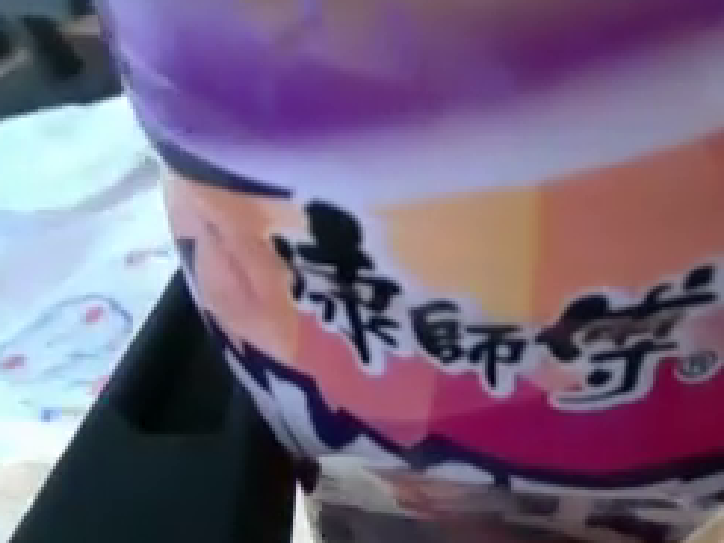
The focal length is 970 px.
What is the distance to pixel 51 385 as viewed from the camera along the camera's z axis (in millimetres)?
473

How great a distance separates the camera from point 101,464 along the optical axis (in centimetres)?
8.3

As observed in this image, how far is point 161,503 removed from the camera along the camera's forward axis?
0.260ft

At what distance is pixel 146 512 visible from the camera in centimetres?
7.8

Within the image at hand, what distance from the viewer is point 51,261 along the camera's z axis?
577 millimetres

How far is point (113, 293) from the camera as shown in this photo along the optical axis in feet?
1.721

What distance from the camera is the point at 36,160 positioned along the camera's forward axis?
0.590 metres
